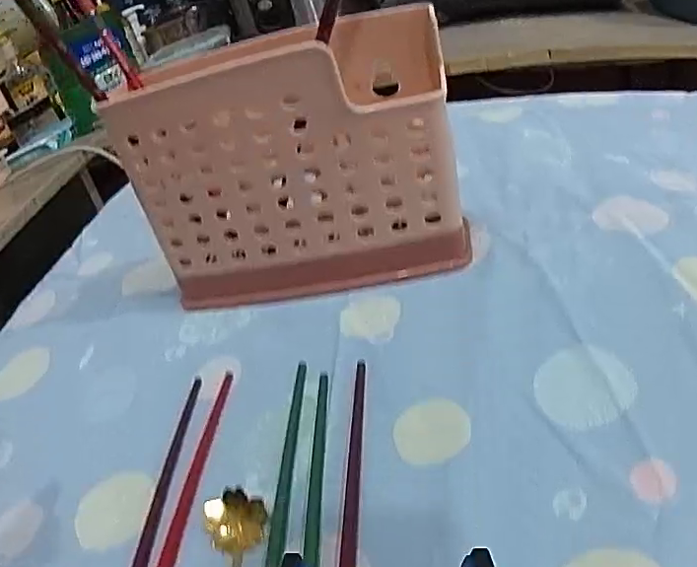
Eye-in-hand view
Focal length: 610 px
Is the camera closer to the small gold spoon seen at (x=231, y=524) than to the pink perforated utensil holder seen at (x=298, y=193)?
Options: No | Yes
Yes

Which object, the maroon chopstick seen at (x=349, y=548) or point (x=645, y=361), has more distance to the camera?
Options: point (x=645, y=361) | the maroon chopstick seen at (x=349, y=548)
point (x=645, y=361)

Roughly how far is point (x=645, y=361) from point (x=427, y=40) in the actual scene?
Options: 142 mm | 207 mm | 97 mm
207 mm

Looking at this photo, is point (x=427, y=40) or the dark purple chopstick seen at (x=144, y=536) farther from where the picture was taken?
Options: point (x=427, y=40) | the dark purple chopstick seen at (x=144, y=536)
point (x=427, y=40)

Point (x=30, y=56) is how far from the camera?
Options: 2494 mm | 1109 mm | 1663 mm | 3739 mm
1109 mm

